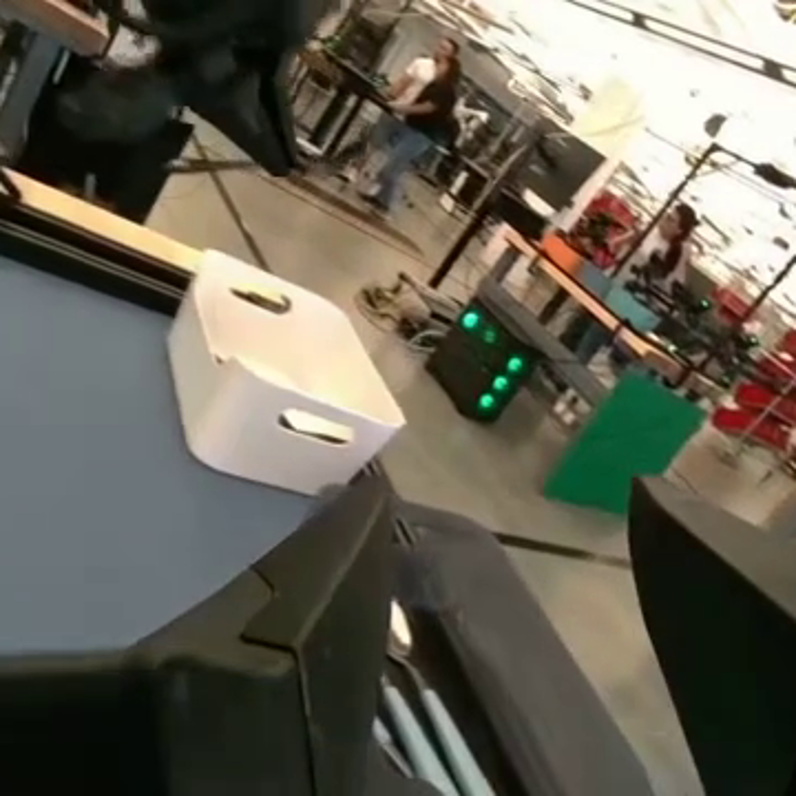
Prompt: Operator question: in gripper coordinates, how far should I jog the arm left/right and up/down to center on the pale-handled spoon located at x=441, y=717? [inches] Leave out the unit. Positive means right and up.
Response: [-0.3, -10.2]

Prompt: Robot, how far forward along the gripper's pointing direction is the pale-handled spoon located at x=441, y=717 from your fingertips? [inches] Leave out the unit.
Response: 8.6

